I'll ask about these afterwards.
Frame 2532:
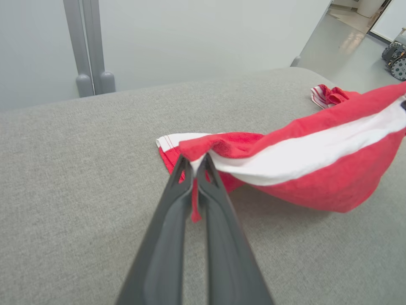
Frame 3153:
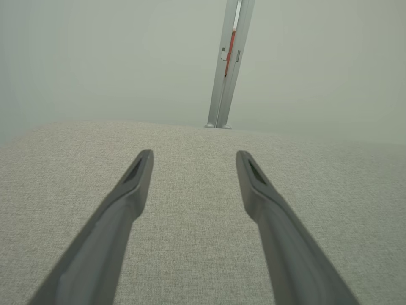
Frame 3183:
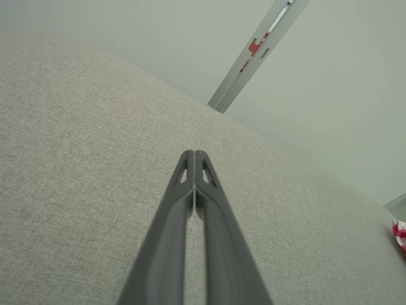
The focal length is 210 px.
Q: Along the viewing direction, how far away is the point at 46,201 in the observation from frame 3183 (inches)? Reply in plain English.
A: Measured from the camera, the point at 46,201 in the observation from frame 3183 is 6.0 inches away.
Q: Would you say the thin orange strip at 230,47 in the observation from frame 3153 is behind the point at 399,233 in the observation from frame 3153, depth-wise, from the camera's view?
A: Yes
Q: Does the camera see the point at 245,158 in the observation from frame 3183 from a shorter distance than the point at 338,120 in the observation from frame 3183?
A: Yes
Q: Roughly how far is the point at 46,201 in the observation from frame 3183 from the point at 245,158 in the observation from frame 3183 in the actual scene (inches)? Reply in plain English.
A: The point at 46,201 in the observation from frame 3183 and the point at 245,158 in the observation from frame 3183 sit about 10.9 inches from each other.
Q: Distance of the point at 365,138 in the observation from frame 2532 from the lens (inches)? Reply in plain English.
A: The distance between the lens and the point at 365,138 in the observation from frame 2532 is 7.2 inches.
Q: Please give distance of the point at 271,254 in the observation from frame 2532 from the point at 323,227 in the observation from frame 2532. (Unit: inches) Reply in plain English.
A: Taking depth into account, the point at 271,254 in the observation from frame 2532 and the point at 323,227 in the observation from frame 2532 are 3.6 inches apart.
